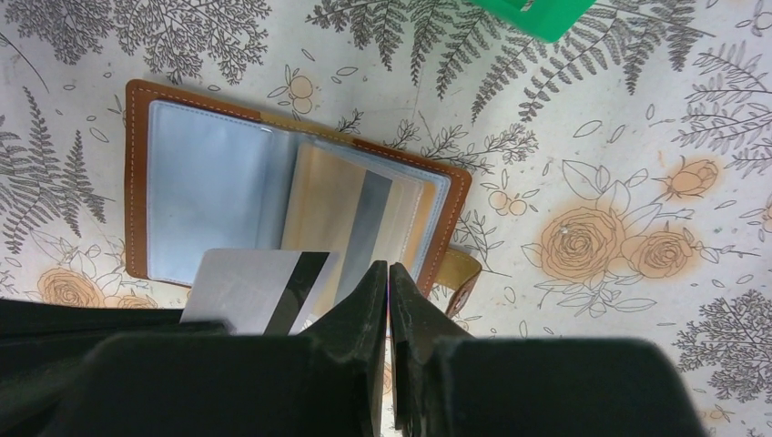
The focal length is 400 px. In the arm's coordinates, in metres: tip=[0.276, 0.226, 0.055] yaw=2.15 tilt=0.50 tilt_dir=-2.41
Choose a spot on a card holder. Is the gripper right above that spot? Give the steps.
Card holder: at (216, 166)
Spot straight below the gripper: (396, 228)
Gap right in the image ≈ -0.082 m
Gap up in the image ≈ 0.030 m
Image right, in the arm's axes = (cos(yaw), sin(yaw)) = (cos(2.15), sin(2.15)) = (-0.547, 0.837)
Image up, in the arm's axes = (-sin(yaw), cos(yaw)) = (-0.837, -0.547)
Move = gap right × image right + gap up × image up = -0.082 × (-0.547, 0.837) + 0.030 × (-0.837, -0.547) = (0.020, -0.085) m
Goal = tip + move = (0.276, 0.226) + (0.020, -0.085) = (0.296, 0.141) m
Distance to move = √(0.020² + (-0.085)²) = 0.087 m
Lined up (within 0.02 m)? 0.087 ≥ 0.02, so no
